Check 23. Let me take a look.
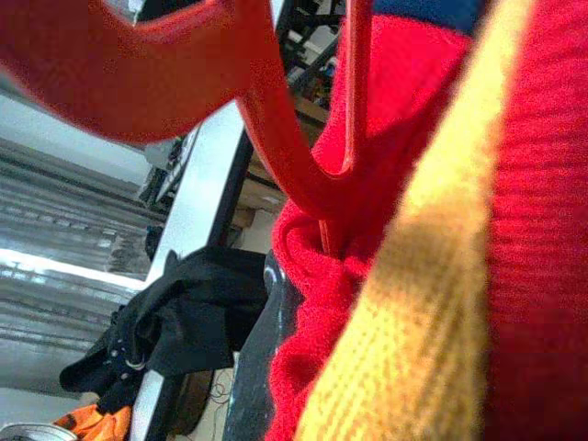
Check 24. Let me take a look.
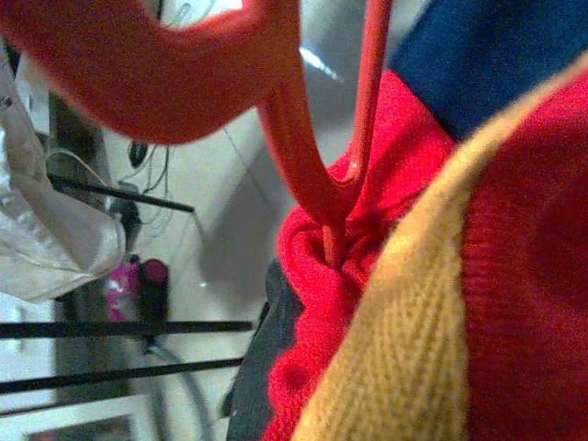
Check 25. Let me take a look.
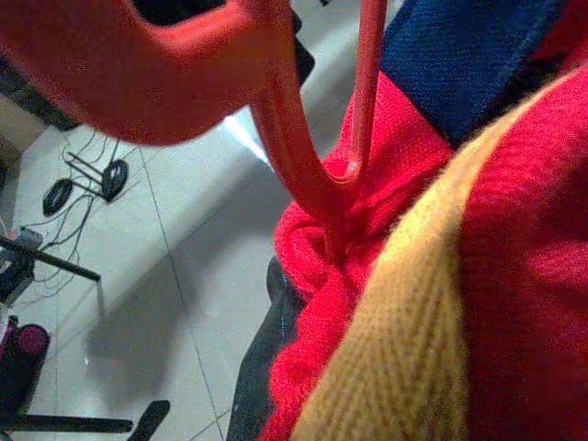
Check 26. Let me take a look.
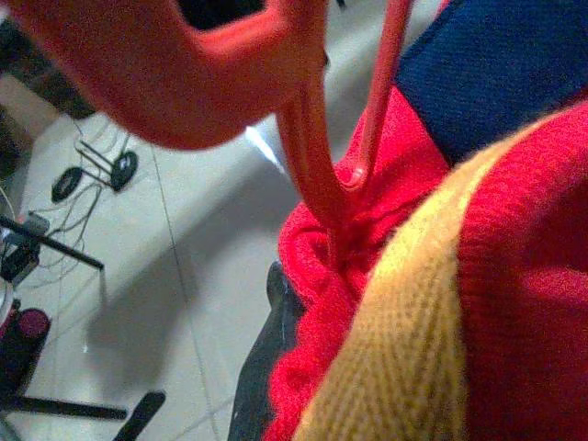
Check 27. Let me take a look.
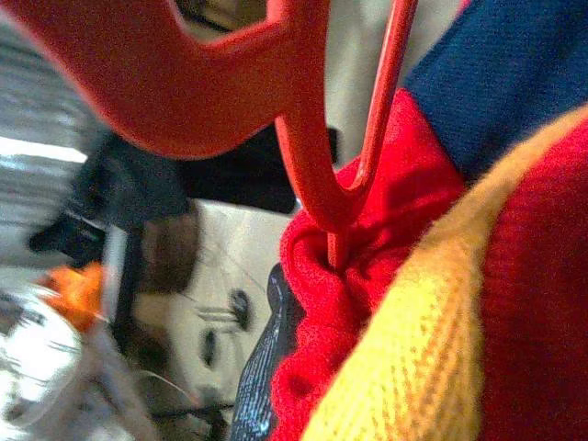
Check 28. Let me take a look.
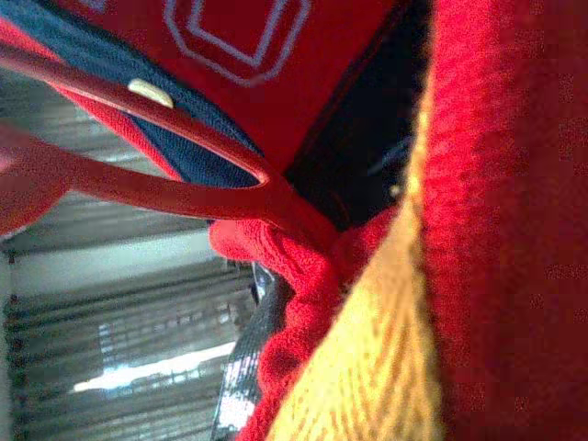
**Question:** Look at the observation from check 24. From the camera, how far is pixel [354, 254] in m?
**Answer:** 0.085

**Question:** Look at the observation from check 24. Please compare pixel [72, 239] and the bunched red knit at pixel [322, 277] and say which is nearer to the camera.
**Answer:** bunched red knit at pixel [322, 277]

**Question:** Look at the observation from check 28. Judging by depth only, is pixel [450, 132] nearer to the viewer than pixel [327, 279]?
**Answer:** Yes.

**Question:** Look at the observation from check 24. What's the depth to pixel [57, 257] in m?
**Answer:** 0.492

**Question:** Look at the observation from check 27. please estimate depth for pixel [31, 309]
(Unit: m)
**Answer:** 0.539

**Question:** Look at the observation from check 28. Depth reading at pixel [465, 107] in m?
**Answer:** 0.060

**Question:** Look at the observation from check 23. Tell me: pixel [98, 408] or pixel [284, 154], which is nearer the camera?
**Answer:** pixel [284, 154]

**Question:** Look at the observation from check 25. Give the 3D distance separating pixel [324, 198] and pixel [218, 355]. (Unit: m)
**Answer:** 0.900

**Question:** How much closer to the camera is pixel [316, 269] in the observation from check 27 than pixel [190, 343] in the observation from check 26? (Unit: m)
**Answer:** 0.857

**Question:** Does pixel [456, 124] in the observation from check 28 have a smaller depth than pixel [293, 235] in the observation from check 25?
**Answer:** Yes.

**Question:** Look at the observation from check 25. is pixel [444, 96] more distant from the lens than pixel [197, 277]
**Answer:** No.

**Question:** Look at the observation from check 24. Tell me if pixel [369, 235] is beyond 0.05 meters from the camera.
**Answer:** Yes.

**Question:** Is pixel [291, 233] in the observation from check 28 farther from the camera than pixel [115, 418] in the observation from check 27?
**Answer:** No.

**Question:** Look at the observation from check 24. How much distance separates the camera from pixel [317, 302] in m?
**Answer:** 0.075

